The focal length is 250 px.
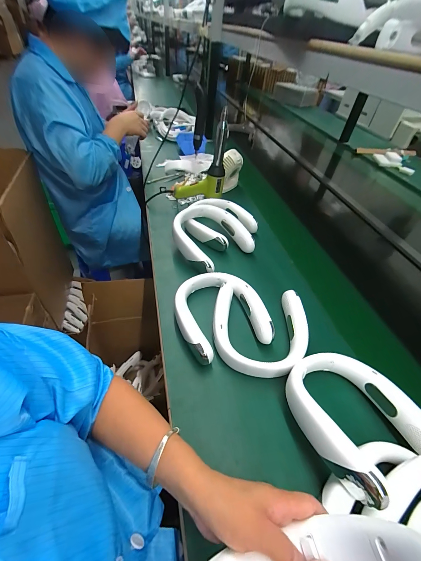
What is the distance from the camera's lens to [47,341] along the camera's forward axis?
1.019 ft

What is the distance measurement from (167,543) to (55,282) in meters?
0.976

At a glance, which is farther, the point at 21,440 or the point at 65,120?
the point at 65,120

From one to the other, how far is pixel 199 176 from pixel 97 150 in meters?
0.380

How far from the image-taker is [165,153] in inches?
42.97

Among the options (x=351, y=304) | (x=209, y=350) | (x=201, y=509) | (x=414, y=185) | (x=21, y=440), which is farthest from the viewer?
(x=414, y=185)

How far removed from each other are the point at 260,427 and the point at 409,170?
4.466 feet

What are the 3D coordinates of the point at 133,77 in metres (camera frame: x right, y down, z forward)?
(-0.469, -1.241, 1.539)

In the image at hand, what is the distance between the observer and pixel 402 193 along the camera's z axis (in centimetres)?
159.7

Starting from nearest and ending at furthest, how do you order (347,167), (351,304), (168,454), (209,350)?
(168,454), (209,350), (351,304), (347,167)

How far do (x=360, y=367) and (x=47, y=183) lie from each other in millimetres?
1039

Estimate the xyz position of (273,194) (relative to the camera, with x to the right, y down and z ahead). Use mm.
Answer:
(262, -357, 1044)

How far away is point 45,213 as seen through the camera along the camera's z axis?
94.9cm

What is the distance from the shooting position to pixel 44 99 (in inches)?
24.81

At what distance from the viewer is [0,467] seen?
0.180m

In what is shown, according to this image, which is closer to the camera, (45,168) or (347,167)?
(45,168)

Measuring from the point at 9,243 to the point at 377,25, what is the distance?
2.925ft

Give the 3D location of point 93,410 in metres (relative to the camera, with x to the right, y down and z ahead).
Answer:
(-0.155, 0.173, 0.335)

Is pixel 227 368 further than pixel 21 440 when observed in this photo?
Yes

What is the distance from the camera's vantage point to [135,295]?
942 mm

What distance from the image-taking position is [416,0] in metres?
0.419

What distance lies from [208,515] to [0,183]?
3.077 feet

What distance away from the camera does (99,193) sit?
95.5 cm
